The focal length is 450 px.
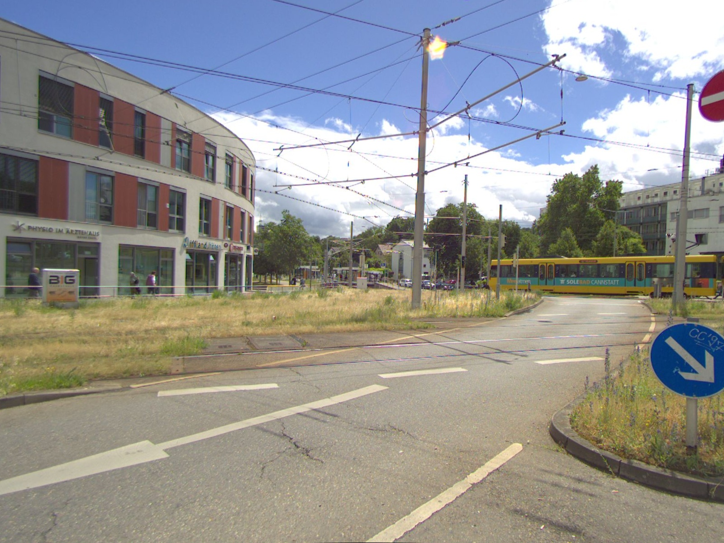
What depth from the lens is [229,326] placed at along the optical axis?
11.4 meters

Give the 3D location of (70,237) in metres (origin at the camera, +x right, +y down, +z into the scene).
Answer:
(-15.22, -1.70, 23.72)

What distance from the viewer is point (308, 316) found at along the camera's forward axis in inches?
520

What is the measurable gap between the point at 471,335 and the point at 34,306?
1496cm

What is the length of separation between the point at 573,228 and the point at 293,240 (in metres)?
53.3

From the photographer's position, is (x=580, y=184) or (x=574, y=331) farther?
(x=580, y=184)

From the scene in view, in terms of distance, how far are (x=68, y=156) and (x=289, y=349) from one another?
2131 centimetres

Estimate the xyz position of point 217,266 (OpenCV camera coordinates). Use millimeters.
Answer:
(-11307, -369, 35180)

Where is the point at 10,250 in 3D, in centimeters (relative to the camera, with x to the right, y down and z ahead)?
(-1658, -96, 2141)

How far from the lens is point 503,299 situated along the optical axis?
1764 cm

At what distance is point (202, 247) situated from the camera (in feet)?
109

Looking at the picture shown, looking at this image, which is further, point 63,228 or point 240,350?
point 63,228

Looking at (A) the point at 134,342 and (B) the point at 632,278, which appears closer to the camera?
(A) the point at 134,342

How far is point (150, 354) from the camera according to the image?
8.02 meters

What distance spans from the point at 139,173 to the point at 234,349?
894 inches

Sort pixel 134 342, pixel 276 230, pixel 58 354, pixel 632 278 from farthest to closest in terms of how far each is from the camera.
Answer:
pixel 276 230 → pixel 632 278 → pixel 134 342 → pixel 58 354

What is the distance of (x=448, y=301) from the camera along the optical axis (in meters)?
18.4

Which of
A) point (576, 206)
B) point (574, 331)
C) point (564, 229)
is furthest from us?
point (576, 206)

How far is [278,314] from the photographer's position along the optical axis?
44.8 ft

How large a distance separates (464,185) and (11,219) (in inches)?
1311

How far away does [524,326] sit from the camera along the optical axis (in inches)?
485

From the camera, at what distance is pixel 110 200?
25.5 m

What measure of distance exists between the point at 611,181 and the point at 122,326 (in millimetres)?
80466
